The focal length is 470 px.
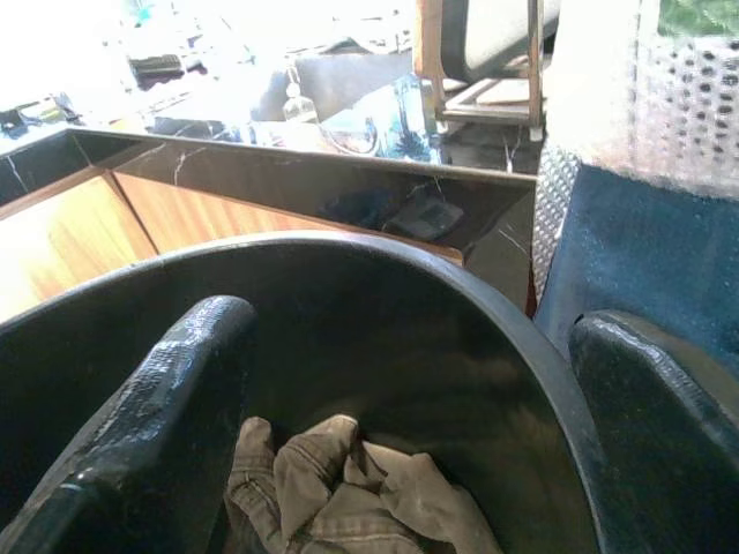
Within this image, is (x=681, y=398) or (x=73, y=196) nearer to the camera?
(x=681, y=398)

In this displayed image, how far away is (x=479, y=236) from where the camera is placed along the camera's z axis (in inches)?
18.68

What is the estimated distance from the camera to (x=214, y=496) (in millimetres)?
75

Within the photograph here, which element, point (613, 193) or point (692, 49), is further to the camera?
point (613, 193)

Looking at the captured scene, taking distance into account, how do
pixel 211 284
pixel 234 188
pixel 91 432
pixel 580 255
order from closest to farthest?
pixel 91 432
pixel 211 284
pixel 580 255
pixel 234 188

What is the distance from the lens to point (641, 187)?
244mm

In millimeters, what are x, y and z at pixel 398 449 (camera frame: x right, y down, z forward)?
(16, 106, 290)

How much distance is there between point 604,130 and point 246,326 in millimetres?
215

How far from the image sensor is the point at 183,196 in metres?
0.967

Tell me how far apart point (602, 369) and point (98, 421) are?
8.4 cm

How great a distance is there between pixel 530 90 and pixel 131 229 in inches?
46.36

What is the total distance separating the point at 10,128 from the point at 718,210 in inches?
60.04

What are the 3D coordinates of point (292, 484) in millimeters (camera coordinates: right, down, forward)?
(-50, 127, 289)

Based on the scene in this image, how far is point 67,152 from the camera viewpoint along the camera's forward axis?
3.708 ft

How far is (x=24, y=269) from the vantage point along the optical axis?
3.718 ft

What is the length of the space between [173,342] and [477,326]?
0.383 feet

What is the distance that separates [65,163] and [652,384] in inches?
53.39

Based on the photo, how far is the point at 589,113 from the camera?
0.238 metres

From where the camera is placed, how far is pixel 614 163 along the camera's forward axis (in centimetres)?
23.6

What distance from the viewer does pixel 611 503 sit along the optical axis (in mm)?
88

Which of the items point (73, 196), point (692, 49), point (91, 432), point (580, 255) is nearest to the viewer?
point (91, 432)

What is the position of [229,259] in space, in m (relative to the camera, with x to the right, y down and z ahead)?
(-0.066, -0.009, 0.215)

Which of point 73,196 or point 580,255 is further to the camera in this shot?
point 73,196
